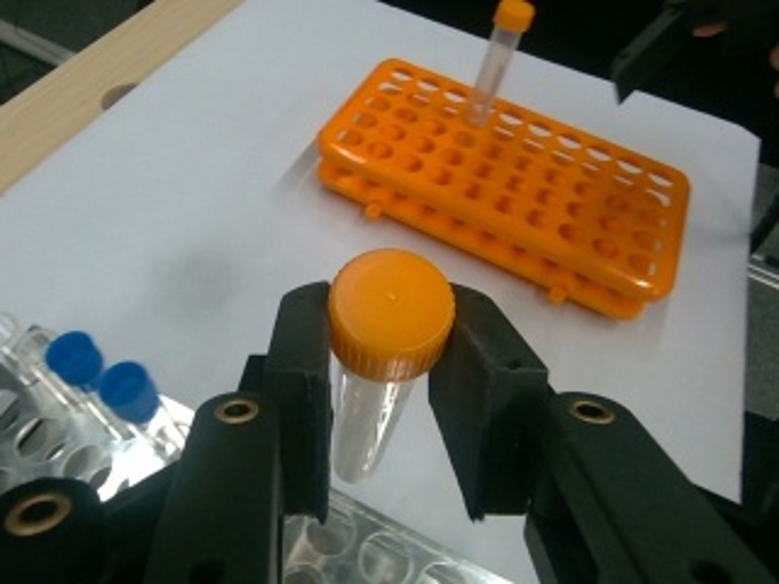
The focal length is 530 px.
Compared with the orange rack @ x=505, y=171, is the orange cap @ x=390, y=315 closer to the camera or farther from it?
A: closer B: farther
A: closer

Vertically in the frame, which direction is the orange cap @ x=390, y=315 from the orange rack @ x=505, y=171: down or up?
A: down B: up
A: down

